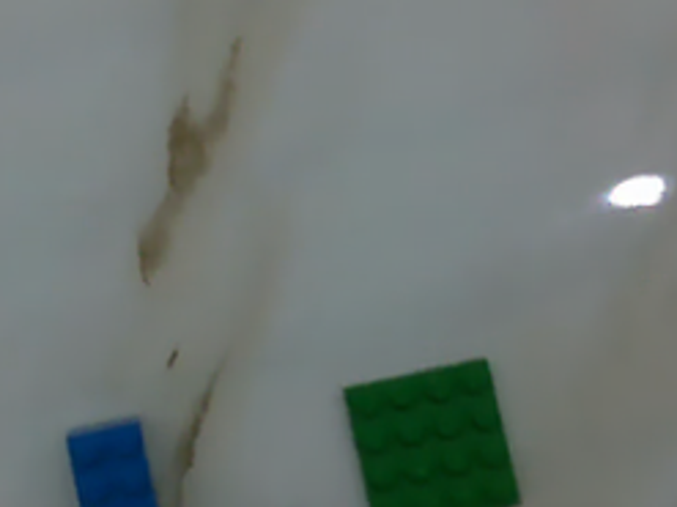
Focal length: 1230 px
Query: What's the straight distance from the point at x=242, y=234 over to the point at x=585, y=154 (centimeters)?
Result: 7.7 cm
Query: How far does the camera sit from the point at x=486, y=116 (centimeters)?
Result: 27.7 cm
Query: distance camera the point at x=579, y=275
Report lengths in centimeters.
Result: 28.2 cm
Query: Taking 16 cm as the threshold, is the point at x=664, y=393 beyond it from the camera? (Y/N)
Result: Y
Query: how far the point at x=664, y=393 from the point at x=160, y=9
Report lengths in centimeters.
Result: 13.8 cm
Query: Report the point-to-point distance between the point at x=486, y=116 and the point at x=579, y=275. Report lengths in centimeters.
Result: 4.0 cm
